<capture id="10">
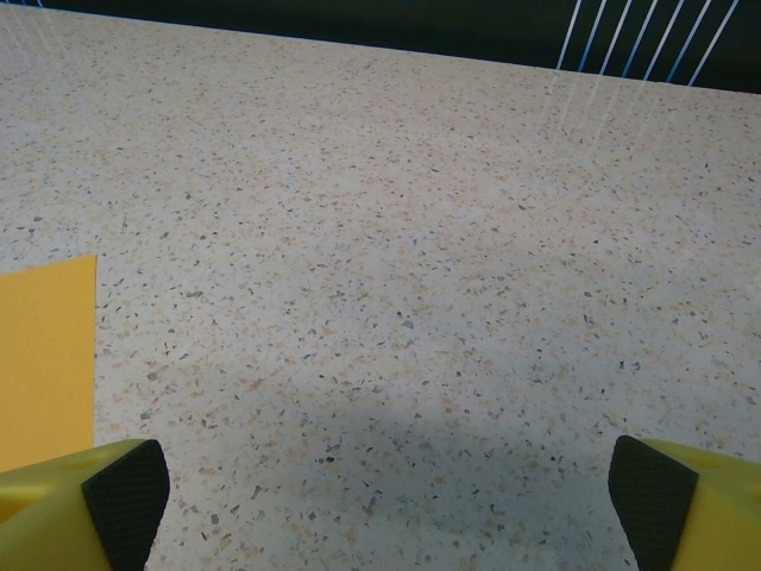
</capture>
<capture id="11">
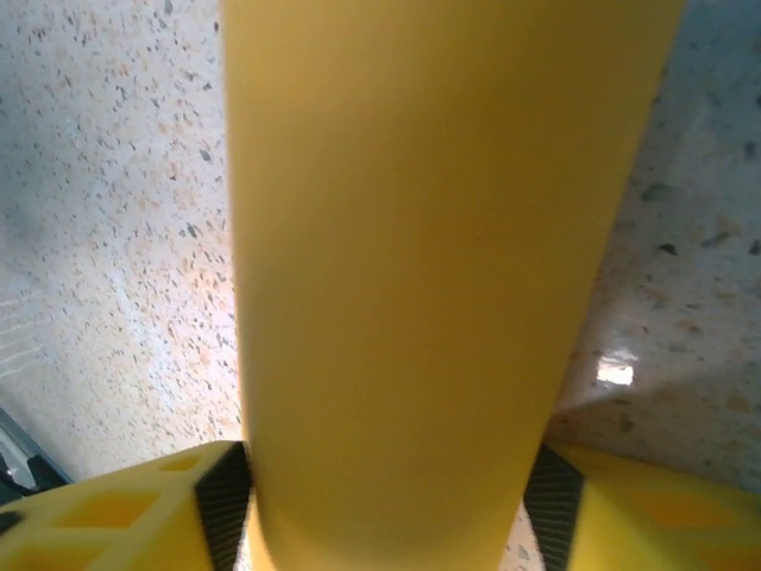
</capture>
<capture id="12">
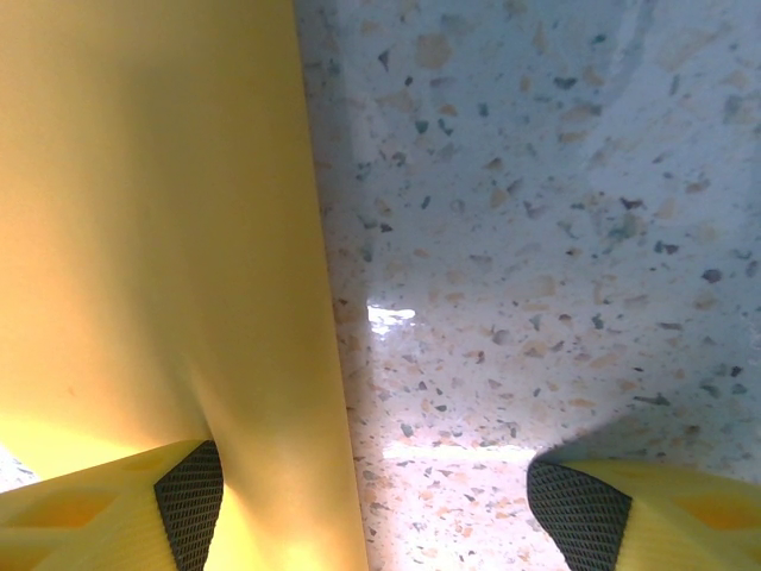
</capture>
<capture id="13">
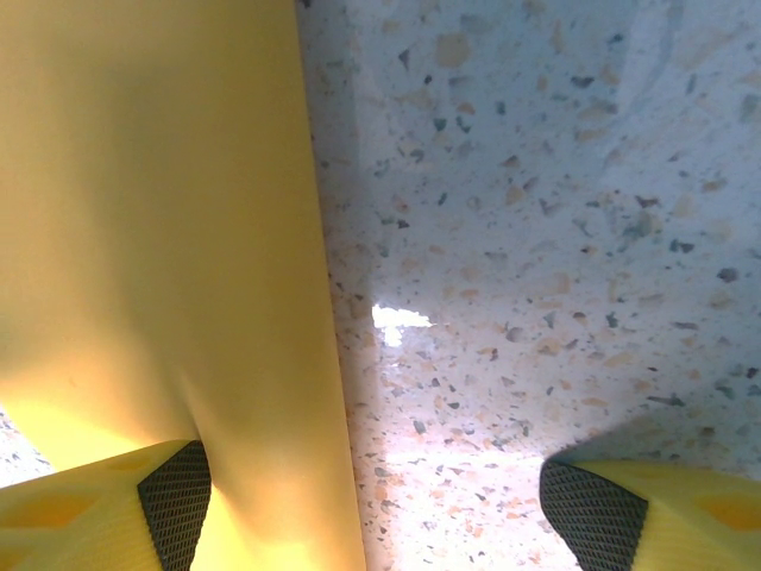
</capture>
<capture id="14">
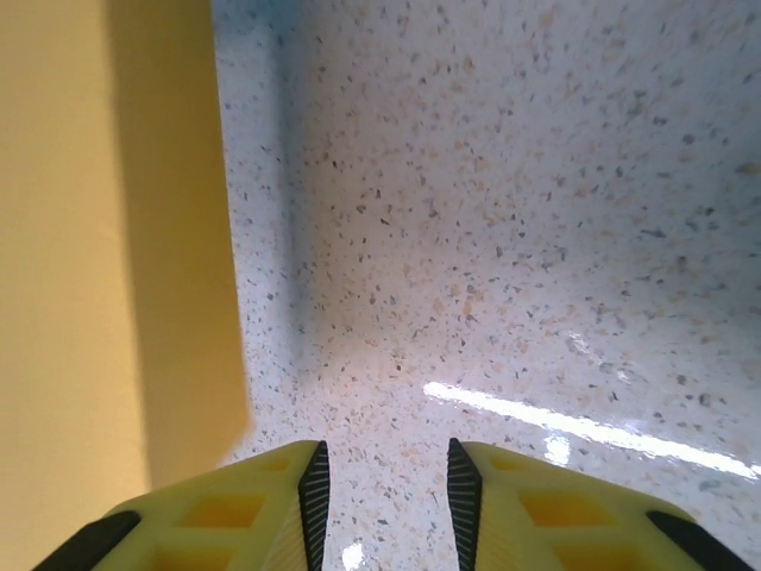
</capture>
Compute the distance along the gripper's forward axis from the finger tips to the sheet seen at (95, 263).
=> around 25 mm
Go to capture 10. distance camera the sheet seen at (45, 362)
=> around 194 mm
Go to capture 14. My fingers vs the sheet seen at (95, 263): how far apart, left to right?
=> 65 mm to the left
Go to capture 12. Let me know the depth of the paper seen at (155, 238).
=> around 74 mm
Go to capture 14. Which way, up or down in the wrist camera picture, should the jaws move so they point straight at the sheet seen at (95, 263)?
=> up
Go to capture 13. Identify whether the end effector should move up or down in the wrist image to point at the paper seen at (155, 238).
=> up
